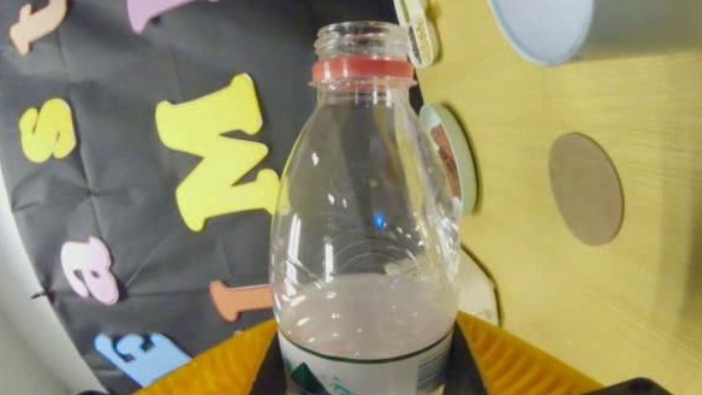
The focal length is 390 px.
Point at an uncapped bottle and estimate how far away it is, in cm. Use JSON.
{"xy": [364, 257], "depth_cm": 10.1}
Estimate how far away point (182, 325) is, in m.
0.813
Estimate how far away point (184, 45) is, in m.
0.813
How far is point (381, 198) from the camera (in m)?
0.103
